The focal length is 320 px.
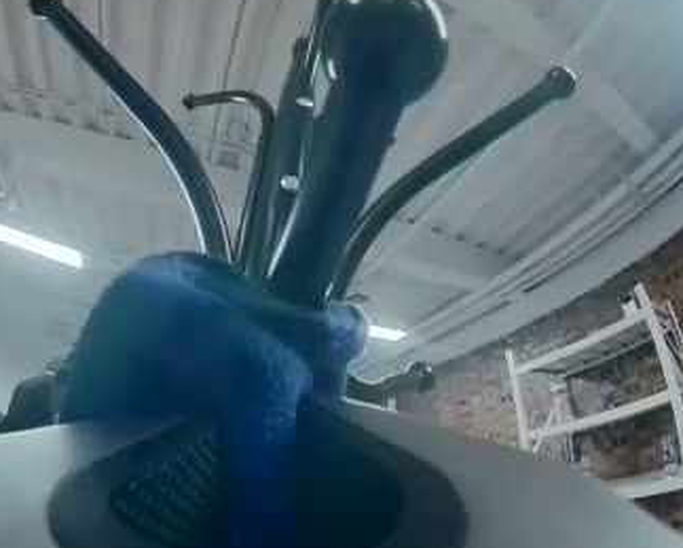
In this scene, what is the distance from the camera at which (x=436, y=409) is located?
3466mm

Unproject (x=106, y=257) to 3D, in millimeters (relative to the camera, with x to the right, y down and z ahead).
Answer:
(-2680, -142, 3047)

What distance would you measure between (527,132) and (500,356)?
6.599ft

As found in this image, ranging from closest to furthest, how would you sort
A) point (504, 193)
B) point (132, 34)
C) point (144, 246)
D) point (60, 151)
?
point (132, 34), point (60, 151), point (504, 193), point (144, 246)

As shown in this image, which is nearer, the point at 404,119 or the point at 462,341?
the point at 404,119

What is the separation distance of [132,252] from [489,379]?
3.87 metres

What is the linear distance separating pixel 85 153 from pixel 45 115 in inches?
20.73

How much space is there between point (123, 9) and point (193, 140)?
0.93m

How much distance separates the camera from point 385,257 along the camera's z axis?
2.33 meters

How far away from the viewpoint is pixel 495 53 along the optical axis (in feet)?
4.65

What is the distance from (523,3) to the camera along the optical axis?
3.844ft

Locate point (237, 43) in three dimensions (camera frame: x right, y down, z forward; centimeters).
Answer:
(-48.7, -118.3, 132.4)

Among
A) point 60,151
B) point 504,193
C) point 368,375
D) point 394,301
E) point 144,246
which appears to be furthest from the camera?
point 368,375

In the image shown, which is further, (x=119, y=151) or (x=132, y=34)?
(x=119, y=151)

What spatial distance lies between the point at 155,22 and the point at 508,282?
305.4 cm

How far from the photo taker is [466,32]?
132.8 cm

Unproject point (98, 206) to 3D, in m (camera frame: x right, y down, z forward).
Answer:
(-2.190, -0.585, 2.319)

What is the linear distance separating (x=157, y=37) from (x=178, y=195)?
963mm

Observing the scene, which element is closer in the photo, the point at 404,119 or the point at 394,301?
the point at 404,119

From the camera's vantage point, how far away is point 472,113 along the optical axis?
1.74 meters

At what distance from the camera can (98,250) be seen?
2937 millimetres

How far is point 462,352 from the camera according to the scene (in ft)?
11.12

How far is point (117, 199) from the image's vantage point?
226.1 centimetres
